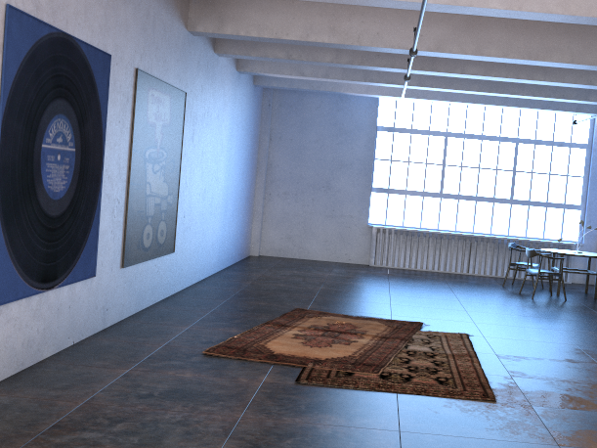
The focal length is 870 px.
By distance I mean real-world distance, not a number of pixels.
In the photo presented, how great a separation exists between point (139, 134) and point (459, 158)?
10.3m

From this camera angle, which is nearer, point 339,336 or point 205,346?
point 205,346

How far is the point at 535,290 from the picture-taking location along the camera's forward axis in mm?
16131

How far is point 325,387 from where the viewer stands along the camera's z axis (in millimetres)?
7062

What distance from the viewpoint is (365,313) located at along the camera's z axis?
449 inches

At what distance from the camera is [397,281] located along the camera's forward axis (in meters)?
15.8

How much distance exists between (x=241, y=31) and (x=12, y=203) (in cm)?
550

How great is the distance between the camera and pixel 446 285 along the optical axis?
51.7 ft

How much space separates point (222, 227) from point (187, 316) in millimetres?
5064

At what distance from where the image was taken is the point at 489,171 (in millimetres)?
18420

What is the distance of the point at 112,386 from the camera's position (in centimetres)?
663

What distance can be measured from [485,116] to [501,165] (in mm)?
1110

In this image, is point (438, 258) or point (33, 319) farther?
point (438, 258)

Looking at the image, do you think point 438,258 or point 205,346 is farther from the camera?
point 438,258

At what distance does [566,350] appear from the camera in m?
9.67

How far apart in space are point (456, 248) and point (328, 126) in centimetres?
379

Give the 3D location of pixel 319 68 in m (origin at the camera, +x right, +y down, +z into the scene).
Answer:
(0.36, -2.68, 15.02)

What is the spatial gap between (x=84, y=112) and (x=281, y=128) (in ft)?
36.2

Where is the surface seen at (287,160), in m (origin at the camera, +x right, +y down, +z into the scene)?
(-0.22, -1.35, 18.72)

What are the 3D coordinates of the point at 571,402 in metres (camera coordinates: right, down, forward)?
(2.30, 1.51, 7.13)

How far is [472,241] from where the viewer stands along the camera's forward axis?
1816 centimetres

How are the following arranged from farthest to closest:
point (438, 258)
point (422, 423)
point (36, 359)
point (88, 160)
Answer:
point (438, 258)
point (88, 160)
point (36, 359)
point (422, 423)

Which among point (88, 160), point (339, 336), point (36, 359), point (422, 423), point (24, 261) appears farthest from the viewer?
point (339, 336)
